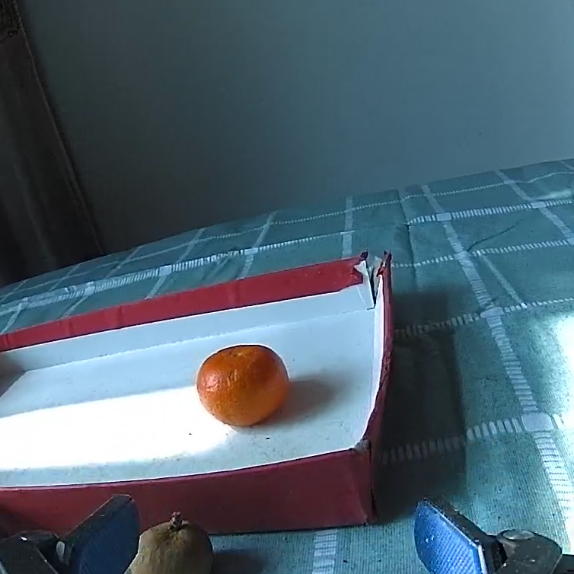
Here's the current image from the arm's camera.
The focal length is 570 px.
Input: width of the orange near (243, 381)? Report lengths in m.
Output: About 0.044 m across.
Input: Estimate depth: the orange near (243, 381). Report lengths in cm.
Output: Somewhere near 26.6 cm.
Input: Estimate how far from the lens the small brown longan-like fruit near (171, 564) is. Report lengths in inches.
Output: That's 7.3 in.
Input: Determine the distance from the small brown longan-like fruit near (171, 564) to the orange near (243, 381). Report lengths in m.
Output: About 0.103 m.
